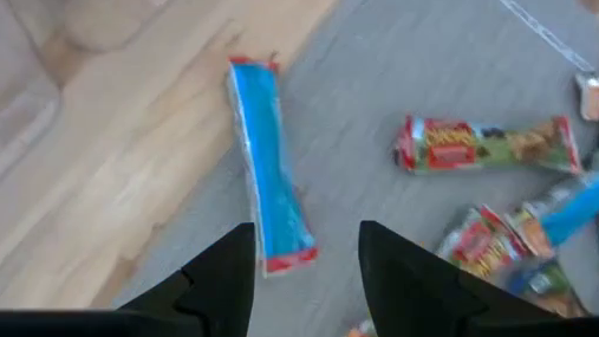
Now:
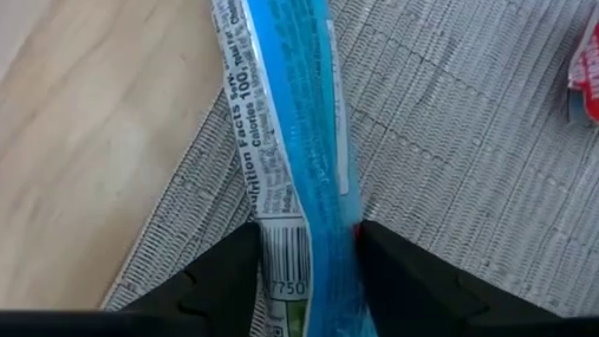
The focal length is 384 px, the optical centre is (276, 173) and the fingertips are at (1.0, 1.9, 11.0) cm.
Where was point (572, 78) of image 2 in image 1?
[397, 146]
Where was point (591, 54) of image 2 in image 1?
[405, 137]
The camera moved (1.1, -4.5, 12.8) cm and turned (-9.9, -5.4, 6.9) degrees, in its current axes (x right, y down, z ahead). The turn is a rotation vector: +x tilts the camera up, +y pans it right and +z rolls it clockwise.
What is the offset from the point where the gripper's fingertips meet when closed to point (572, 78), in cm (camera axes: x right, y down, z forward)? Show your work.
Match in image 1: (397, 146)
Lens distortion: small
Corrected for the turn = (397, 146) rotated by (9.9, 5.4, -6.9) degrees = (434, 58)
Shift in x = 434 - 572 = -138 px
Pixels from centre = 434 - 276 = 158 px
Depth = (focal length * move right - pixels from centre * move ahead) / shift = (384 * 1.1 - 158 * 12.8) / (-138) = (422.4 - 2022.4) / (-138) = -1600 / (-138) = 11.6 cm
Right of the camera ~ 9.1 cm
Down from the camera ~ -2.9 cm
From the fingertips = (right, down, depth) - fingertips = (9.1, -2.9, 11.6) - (1.0, 1.9, 11.0) = (8.1, -4.8, 0.6) cm
Between the fingers? no
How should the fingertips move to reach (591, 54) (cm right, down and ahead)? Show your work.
Match in image 1: (405, 137)
Lens distortion: small
Corrected for the turn = (405, 137) rotated by (9.9, 5.4, -6.9) degrees = (442, 47)
Shift in x = 442 - 591 = -149 px
Pixels from centre = 442 - 276 = 166 px
Depth = (focal length * move right - pixels from centre * move ahead) / shift = (384 * 1.1 - 166 * 12.8) / (-149) = (422.4 - 2124.8) / (-149) = -1702.4 / (-149) = 11.4 cm
Right of the camera ~ 9.5 cm
Down from the camera ~ -3.6 cm
From the fingertips = (right, down, depth) - fingertips = (9.5, -3.6, 11.4) - (1.0, 1.9, 11.0) = (8.5, -5.5, 0.4) cm
Between the fingers? no
